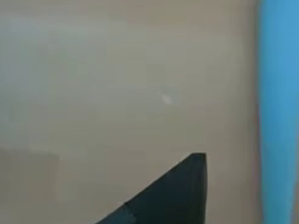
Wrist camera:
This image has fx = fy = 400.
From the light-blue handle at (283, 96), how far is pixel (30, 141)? 8.4 cm.
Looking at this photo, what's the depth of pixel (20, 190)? 14.3 cm.
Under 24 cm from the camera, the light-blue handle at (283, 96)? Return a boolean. True
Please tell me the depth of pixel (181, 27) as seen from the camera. 13.2 cm.
